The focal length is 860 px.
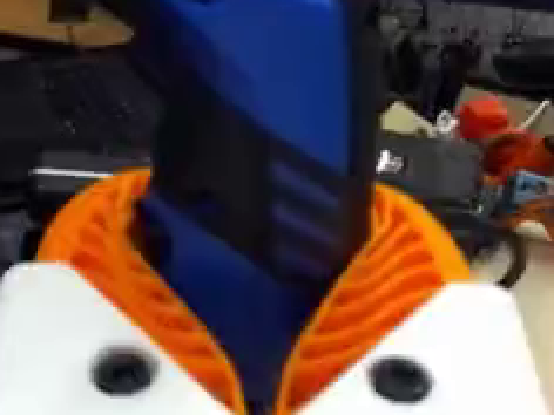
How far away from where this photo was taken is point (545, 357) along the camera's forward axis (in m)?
0.687

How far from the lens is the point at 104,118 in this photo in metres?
0.977

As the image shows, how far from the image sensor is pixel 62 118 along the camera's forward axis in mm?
971

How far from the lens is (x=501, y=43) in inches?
119.59

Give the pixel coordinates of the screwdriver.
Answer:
(261,137)

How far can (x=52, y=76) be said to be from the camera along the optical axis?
106.8 cm
